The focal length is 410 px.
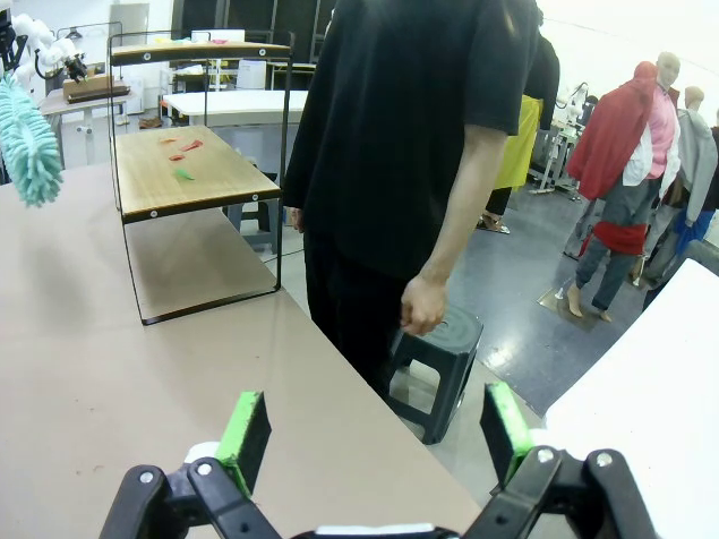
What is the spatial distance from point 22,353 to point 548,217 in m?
4.118

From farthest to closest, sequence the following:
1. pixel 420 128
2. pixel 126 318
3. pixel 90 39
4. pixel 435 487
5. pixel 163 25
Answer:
1. pixel 163 25
2. pixel 90 39
3. pixel 420 128
4. pixel 126 318
5. pixel 435 487

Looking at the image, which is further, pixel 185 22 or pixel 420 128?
pixel 185 22

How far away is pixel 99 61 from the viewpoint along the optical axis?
14.820 feet

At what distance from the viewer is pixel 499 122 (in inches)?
20.26

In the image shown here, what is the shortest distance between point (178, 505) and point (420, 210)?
60.1cm

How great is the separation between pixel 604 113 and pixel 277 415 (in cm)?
224.9

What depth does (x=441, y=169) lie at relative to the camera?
622 mm

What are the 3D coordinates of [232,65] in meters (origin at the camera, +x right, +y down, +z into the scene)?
(-1.759, -2.858, 5.001)

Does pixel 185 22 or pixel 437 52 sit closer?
pixel 437 52

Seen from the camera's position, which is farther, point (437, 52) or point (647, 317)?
point (647, 317)

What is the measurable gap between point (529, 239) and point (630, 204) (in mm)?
1290

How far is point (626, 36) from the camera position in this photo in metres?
3.805

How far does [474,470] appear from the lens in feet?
4.256

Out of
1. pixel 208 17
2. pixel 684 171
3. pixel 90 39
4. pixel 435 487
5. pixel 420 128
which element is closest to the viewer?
pixel 435 487

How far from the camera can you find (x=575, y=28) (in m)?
4.247

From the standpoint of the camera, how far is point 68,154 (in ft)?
10.767

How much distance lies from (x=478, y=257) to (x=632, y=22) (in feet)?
13.775

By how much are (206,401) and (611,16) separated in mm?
5968

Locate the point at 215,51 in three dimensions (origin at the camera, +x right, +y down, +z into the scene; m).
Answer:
(-0.152, -0.233, 0.372)

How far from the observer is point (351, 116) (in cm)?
64.2

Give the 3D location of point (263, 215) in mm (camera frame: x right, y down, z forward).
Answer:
(-590, -332, 2441)

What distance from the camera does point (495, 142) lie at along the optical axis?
0.541 m
